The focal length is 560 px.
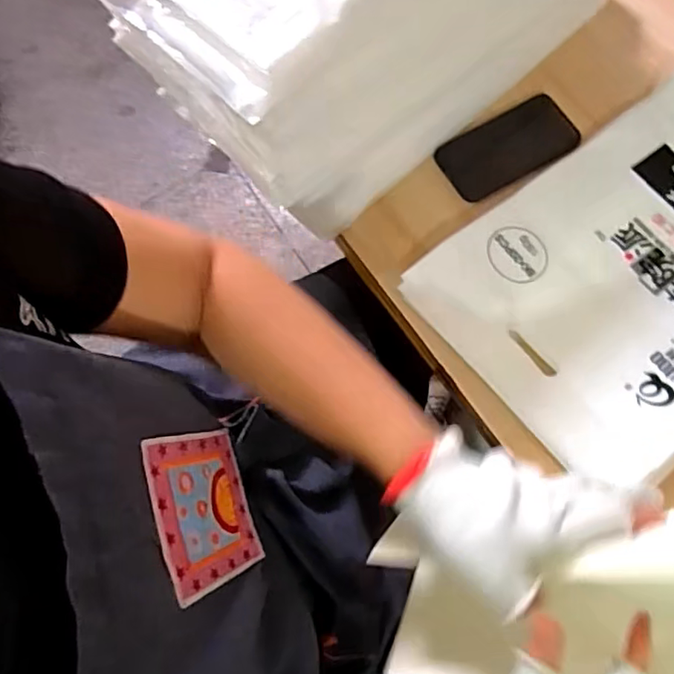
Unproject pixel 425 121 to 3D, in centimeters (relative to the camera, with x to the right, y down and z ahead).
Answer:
(9.4, -20.8, 57.6)

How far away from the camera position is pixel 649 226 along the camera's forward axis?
0.541m

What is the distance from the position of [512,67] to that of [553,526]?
20.11 inches

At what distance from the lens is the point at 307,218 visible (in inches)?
23.54

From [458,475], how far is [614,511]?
0.102m

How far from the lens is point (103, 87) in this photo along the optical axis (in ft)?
6.153

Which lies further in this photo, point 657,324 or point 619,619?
point 657,324

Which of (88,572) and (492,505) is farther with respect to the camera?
(492,505)

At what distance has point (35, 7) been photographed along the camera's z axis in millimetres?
1999

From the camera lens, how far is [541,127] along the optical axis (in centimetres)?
61.8

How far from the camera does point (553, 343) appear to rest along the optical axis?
1.673ft

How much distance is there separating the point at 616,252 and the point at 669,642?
1.190 ft

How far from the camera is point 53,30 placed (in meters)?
1.966

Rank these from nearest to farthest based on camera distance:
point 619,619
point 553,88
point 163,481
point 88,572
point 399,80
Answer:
point 88,572, point 163,481, point 619,619, point 399,80, point 553,88

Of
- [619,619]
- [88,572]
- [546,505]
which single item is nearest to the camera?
[88,572]

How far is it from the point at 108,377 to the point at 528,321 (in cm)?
37.7

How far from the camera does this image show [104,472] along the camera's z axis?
10.10 inches

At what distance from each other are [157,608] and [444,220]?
464 mm

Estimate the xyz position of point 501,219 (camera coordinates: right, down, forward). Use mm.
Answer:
(173, -117, 571)

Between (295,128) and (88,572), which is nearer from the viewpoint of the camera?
(88,572)

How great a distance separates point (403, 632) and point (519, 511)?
5.86 inches

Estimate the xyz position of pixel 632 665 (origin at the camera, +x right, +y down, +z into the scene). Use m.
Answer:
(0.182, 0.204, 0.299)

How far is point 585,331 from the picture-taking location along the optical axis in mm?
506
